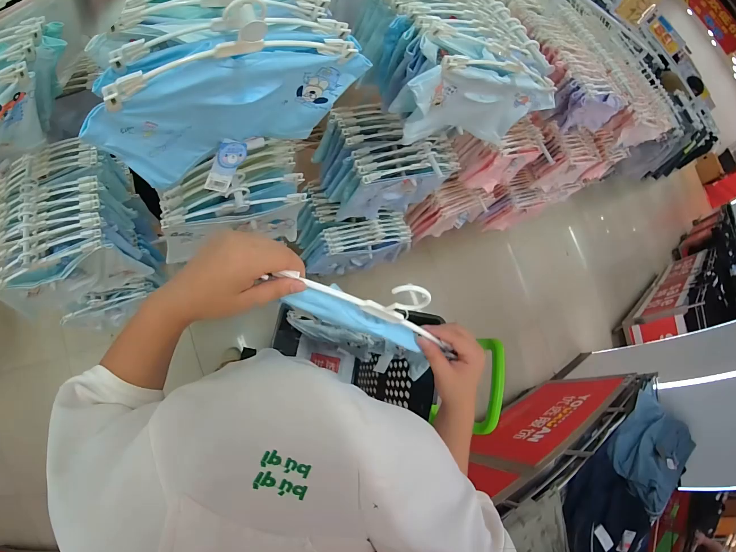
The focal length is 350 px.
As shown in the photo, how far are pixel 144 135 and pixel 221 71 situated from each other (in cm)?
10.3

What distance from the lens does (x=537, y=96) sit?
20.71 inches

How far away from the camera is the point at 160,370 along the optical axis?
12.00 inches

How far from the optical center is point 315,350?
1.425 metres

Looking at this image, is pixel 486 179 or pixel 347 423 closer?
pixel 347 423

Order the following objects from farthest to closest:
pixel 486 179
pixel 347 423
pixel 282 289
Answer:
1. pixel 486 179
2. pixel 282 289
3. pixel 347 423

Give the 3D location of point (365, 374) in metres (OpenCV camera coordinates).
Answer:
(-0.006, 0.385, 1.328)

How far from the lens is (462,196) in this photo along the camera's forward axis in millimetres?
1253

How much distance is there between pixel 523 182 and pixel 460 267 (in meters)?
0.636

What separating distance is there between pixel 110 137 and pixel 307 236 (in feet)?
2.735

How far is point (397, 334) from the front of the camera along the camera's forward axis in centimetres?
38.7

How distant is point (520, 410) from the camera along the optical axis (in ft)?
5.113

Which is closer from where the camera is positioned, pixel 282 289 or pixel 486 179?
pixel 282 289

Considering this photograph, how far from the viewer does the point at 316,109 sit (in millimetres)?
397

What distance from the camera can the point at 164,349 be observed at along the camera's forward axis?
0.287 metres

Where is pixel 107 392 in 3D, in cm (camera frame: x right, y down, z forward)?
(-24.7, 11.5, 25.1)

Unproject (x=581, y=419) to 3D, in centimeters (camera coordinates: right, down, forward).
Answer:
(86.7, 55.9, 110.9)

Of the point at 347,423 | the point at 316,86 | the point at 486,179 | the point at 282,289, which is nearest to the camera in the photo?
the point at 347,423

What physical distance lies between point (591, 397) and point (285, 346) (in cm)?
139.4

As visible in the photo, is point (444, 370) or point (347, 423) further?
point (444, 370)

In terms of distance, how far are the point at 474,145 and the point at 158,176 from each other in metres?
0.858

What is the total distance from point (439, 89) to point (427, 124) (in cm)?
8.7

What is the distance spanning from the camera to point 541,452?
1.003 meters
